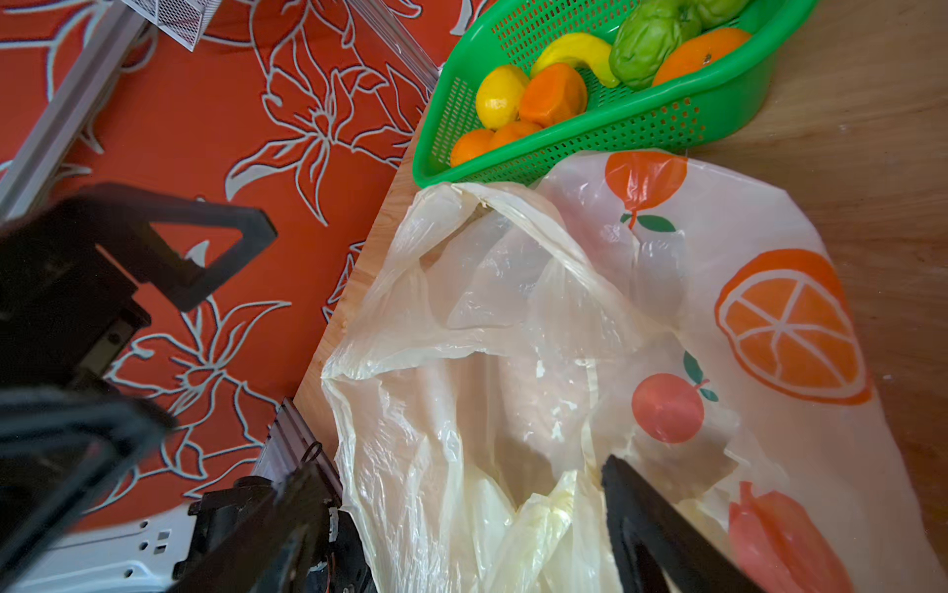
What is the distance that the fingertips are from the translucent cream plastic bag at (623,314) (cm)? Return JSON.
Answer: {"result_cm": 12}
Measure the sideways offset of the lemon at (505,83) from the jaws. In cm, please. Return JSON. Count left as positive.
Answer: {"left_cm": -6}
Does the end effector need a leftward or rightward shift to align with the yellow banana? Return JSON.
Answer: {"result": "right"}
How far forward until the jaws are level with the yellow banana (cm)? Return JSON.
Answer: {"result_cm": 40}
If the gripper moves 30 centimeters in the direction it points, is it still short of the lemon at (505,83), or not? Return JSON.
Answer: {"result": true}
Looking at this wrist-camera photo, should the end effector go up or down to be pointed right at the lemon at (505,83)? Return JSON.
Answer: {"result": "up"}
